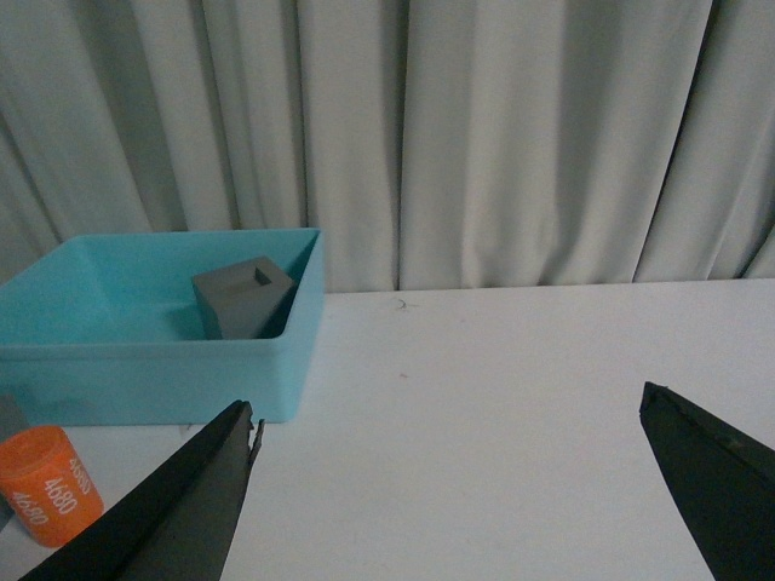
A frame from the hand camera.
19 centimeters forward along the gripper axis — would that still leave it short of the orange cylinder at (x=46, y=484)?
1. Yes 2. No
2.
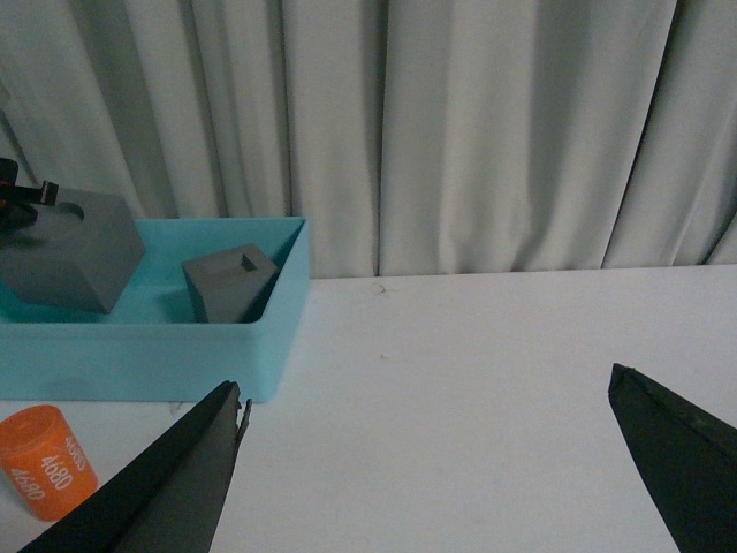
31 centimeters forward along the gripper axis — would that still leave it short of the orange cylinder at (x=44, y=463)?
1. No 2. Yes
1.
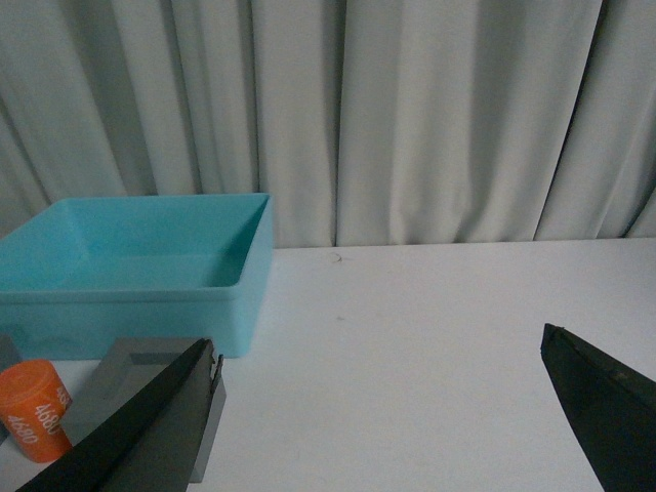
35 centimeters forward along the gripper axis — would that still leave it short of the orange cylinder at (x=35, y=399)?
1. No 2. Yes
1.
